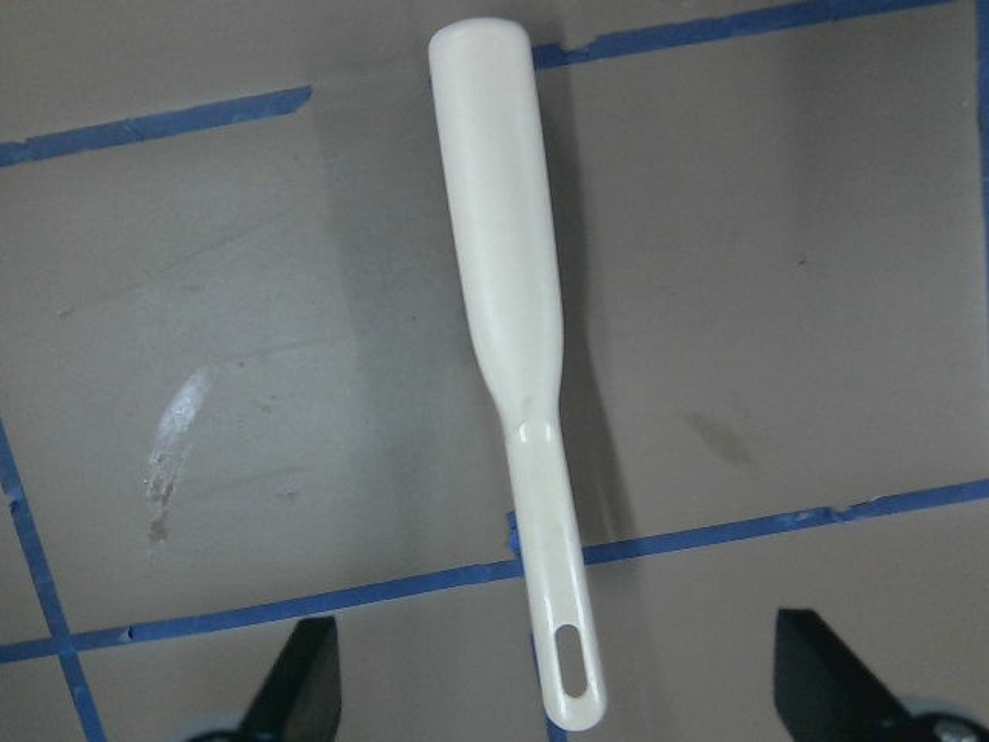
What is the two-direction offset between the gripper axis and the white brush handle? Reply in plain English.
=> Just 2 cm left and 16 cm up.
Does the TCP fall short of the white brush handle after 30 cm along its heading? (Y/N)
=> N
